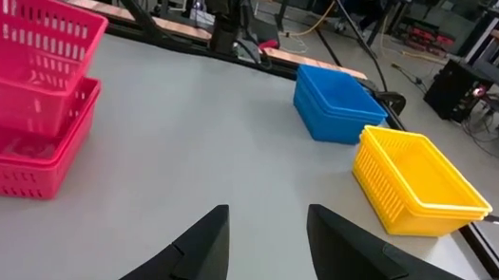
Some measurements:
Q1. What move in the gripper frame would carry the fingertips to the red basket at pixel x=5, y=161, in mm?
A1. left 208 millimeters / down 27 millimeters / forward 140 millimeters

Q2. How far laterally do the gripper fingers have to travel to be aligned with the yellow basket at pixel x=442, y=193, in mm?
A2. right 253 millimeters

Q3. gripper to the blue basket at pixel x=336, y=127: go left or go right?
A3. right

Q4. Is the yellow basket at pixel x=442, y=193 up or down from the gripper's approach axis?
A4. down

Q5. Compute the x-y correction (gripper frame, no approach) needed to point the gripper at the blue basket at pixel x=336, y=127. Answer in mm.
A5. right 130 millimeters / down 56 millimeters

